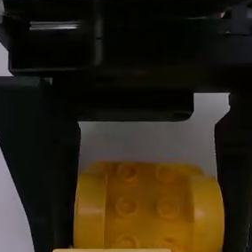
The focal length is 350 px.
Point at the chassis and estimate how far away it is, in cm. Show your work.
Pixel: (150, 210)
Endpoints: (75, 221), (223, 228)
Size in the image = sqrt((223 - 75)**2 + (228 - 221)**2) = 148 px
Real size ~ 5.4 cm
Distance from the camera = focal length * real size / size in the image = 350 * 5.4 / 148 = 12.8 cm
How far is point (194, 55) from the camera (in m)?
0.10
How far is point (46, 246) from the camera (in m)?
0.12
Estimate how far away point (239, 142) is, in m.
0.12
